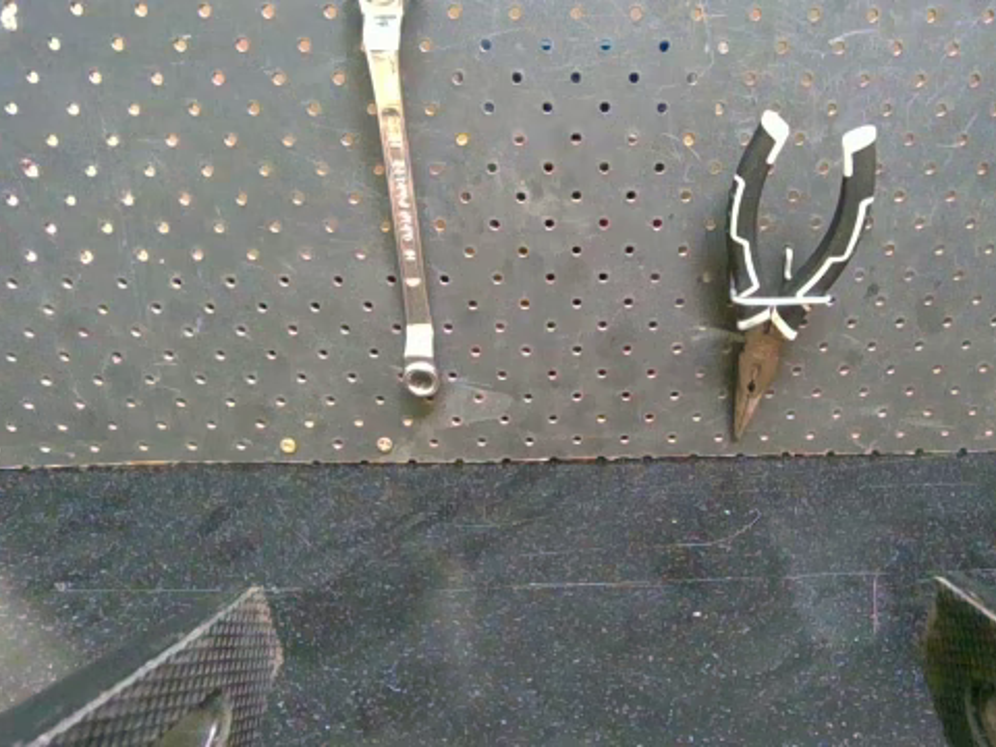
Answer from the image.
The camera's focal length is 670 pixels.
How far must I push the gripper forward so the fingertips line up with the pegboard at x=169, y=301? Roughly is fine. 23 cm
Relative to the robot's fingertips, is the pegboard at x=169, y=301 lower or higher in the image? Higher
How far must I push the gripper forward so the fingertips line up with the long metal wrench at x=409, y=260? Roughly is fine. 24 cm
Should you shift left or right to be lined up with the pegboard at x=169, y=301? Left
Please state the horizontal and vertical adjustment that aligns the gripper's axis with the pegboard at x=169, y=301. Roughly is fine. 22 cm to the left; 4 cm down
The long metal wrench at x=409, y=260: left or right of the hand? Left
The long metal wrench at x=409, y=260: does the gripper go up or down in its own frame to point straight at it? Down
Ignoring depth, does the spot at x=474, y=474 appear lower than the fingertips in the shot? No
